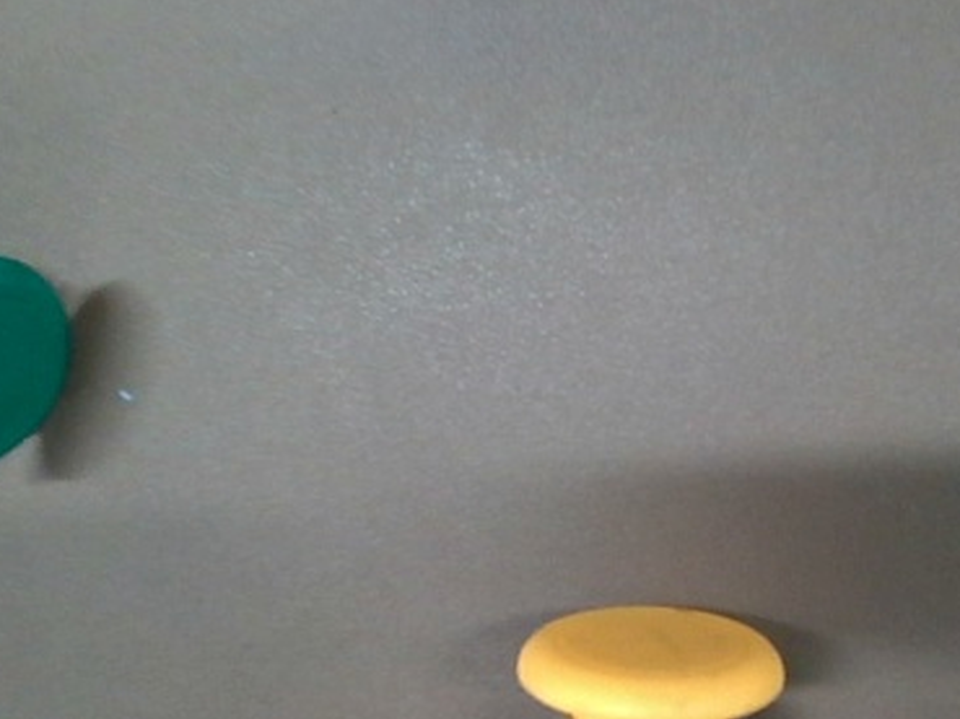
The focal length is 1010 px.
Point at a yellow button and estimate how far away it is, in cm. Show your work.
Location: (647, 676)
Edges: (520, 680), (784, 680)
Apparent size = 784 - 520 = 264 px
True size ≈ 3.7 cm
Distance from the camera = focal length · true size / apparent size = 1010 · 3.7 / 264 = 14.2 cm
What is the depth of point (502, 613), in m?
0.167
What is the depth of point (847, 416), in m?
0.154
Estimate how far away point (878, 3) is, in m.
0.147
